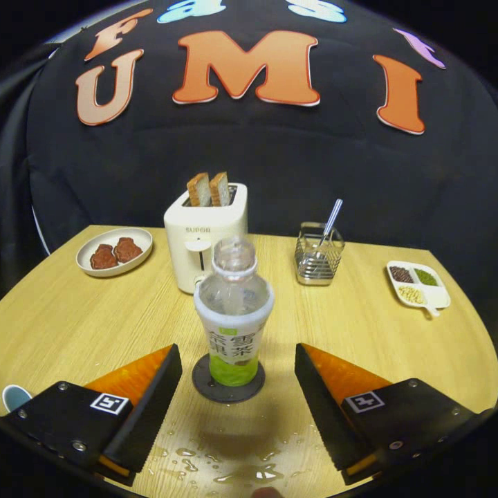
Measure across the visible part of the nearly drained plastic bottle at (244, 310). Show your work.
Real size ≈ 4.9 cm
Endpoints: (201, 320), (273, 304)
Size in pixels = sqrt((273 - 201)^2 + (320 - 304)^2) = 74 px
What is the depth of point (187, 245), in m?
0.30
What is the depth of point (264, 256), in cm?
47.5
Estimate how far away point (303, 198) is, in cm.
54.0
